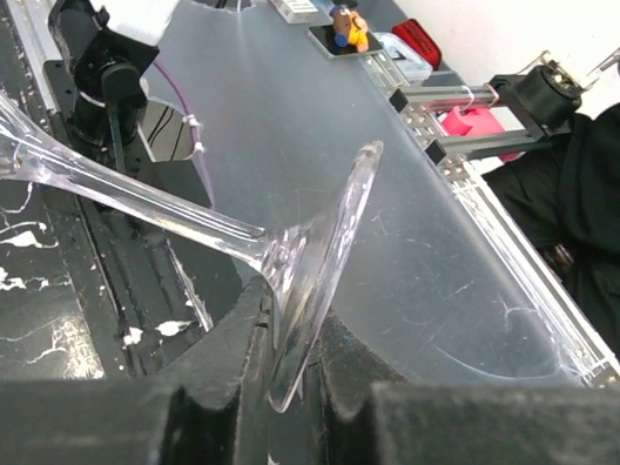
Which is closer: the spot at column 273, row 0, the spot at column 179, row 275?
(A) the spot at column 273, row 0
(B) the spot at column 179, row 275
(B) the spot at column 179, row 275
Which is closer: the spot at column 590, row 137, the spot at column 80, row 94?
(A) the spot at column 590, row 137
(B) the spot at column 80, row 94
(B) the spot at column 80, row 94
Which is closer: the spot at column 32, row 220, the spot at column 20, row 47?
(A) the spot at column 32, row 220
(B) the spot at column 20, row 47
(A) the spot at column 32, row 220
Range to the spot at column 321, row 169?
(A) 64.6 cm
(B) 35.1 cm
(A) 64.6 cm
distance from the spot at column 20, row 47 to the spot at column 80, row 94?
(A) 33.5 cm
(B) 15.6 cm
(B) 15.6 cm
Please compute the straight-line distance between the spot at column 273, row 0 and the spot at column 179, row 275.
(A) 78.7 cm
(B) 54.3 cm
(B) 54.3 cm
